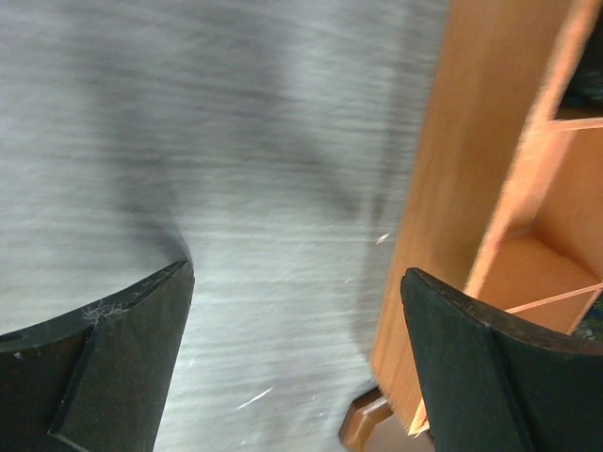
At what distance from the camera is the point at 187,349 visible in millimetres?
176

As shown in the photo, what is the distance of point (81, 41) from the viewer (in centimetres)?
9.8

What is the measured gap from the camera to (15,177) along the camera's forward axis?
11.1cm

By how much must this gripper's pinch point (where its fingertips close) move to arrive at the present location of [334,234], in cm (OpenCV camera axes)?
(1.7, -1.4, 1.6)

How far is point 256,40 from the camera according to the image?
11.2 centimetres

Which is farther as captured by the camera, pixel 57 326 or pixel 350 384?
pixel 350 384

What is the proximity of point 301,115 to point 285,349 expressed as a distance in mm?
127

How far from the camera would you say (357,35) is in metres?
0.120

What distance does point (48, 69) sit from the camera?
9.9cm

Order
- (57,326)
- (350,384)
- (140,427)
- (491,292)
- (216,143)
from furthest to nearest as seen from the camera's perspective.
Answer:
(350,384) > (491,292) > (216,143) > (140,427) > (57,326)

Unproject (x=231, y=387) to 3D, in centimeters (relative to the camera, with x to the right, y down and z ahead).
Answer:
(-3.9, 8.8, 20.3)

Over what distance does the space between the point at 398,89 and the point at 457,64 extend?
0.070ft

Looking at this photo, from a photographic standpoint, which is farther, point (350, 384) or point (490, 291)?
point (350, 384)

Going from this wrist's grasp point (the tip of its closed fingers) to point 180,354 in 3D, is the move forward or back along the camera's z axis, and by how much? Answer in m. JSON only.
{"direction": "forward", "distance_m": 0.026}

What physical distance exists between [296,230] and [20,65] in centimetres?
10.4

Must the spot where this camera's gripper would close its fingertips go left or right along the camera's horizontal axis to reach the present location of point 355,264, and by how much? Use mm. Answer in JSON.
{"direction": "right", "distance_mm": 28}

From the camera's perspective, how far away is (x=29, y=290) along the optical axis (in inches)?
5.23

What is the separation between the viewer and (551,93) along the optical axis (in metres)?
0.098

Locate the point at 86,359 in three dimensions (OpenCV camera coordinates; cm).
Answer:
(-4.5, 2.7, 7.6)

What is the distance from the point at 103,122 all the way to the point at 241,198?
5.2cm

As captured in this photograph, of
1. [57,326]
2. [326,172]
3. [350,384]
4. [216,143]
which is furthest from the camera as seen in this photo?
[350,384]

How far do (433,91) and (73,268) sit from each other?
5.88 inches

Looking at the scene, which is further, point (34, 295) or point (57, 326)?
point (34, 295)

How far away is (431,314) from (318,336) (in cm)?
9.8

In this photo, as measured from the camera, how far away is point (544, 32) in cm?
9.7

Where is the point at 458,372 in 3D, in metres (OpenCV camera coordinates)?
(0.041, 0.038, 0.096)

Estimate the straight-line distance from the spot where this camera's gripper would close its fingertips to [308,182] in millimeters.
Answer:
36
